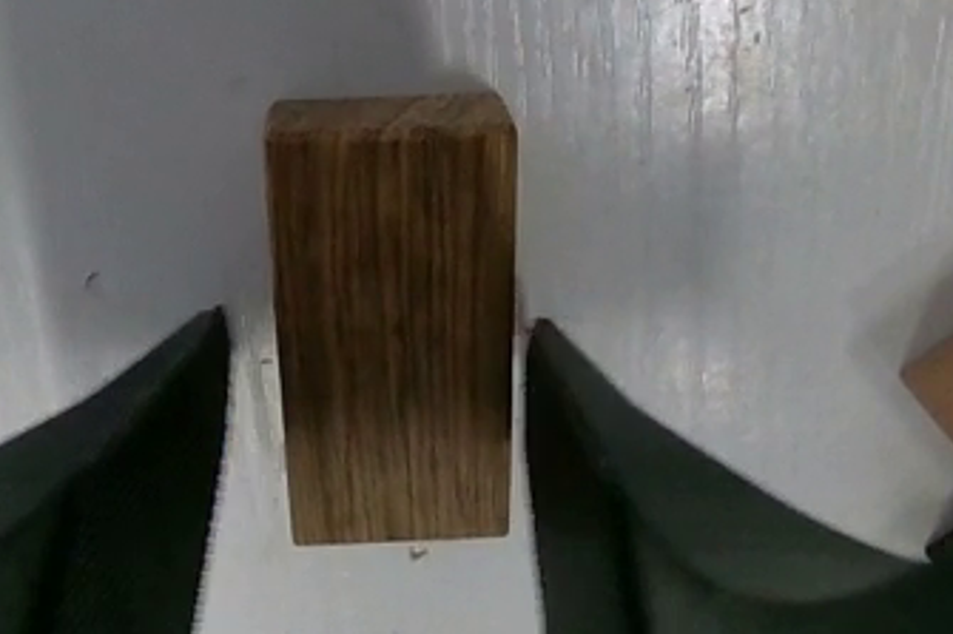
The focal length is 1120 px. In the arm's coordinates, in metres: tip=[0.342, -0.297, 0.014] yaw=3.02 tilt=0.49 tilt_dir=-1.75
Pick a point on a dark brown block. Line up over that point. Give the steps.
Dark brown block: at (394, 288)
Spot straight below the gripper: (372, 341)
Error right in the image ≈ 0.004 m
Error up in the image ≈ 0.013 m
Image right, in the arm's axes = (cos(yaw), sin(yaw)) = (cos(3.02), sin(3.02)) = (-0.993, 0.121)
Image up, in the arm's axes = (-sin(yaw), cos(yaw)) = (-0.121, -0.993)
Move = error right × image right + error up × image up = 0.004 × (-0.993, 0.121) + 0.013 × (-0.121, -0.993) = (-0.006, -0.012) m
Target = tip + move = (0.342, -0.297) + (-0.006, -0.012) = (0.336, -0.309) m
Length of the move = √((-0.006)² + (-0.012)²) = 0.013 m
Lined up to begin with (within 0.02 m)? 0.013 < 0.02, so yes
